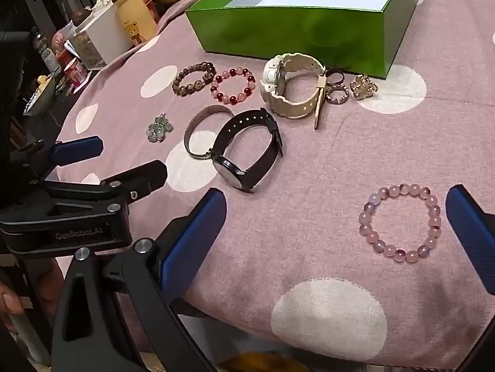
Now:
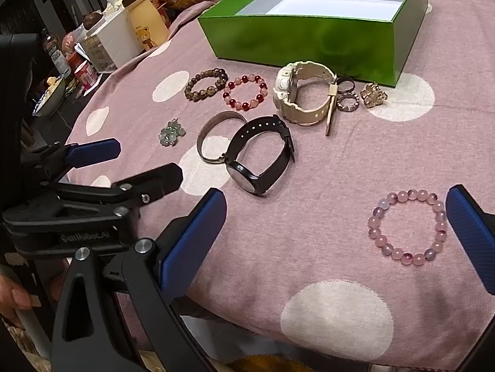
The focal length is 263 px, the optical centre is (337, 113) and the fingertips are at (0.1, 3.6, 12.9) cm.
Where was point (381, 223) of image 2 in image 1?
[372, 218]
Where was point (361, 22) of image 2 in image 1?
[350, 13]
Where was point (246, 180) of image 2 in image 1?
[232, 175]
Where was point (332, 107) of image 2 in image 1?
[320, 99]
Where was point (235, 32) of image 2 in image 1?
[223, 25]
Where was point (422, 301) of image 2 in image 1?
[415, 299]
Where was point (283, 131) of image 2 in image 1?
[270, 125]
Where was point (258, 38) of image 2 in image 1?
[246, 30]
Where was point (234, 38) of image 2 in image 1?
[222, 31]
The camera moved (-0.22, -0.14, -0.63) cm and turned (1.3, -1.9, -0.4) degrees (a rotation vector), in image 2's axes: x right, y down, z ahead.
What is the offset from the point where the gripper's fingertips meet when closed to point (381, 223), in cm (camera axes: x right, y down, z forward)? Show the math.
Same point in image 1: (372, 218)
Lens distortion: small
With the camera's turn undone = (372, 218) rotated by (-1.3, 1.9, 0.4) degrees = (381, 226)
Disparity in y = 226 − 223 = 3 px, too small to triangulate
Depth by eye ≈ 17.3 cm
Right of the camera ≈ 3.2 cm
Down from the camera ≈ 7.7 cm
Offset = (right, down, depth) − fingertips = (3.2, 7.7, 17.3) − (0.1, 3.6, 12.9) = (3.1, 4.1, 4.4) cm
Between the fingers? no
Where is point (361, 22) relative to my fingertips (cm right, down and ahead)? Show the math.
Same point in image 1: (350, 13)
Lens distortion: small
With the camera's turn undone = (350, 13) rotated by (-1.3, 1.9, 0.4) degrees = (359, 20)
Disparity in x = 359 − 361 = -2 px, too small to triangulate
Depth by eye ≈ 22.0 cm
Right of the camera ≈ 2.1 cm
Down from the camera ≈ -7.9 cm
Offset = (right, down, depth) − fingertips = (2.1, -7.9, 22.0) − (0.1, 3.6, 12.9) = (2.0, -11.5, 9.1) cm
Between the fingers? no
